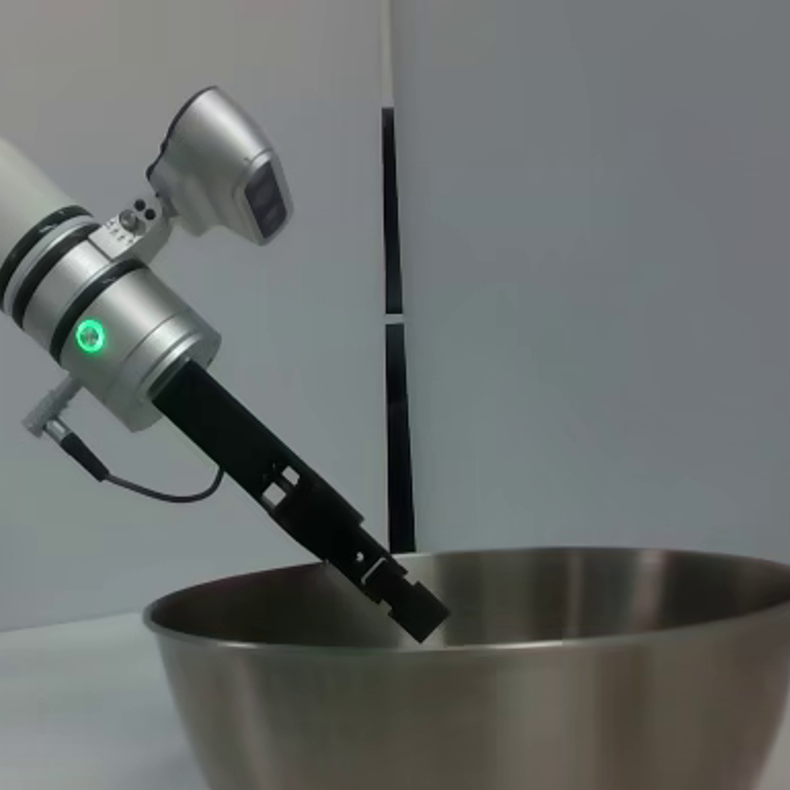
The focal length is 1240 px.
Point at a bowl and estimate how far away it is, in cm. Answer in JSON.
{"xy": [499, 721], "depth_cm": 35.8}
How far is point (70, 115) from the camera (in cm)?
88.1
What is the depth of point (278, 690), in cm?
38.2
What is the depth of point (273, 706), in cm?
38.4
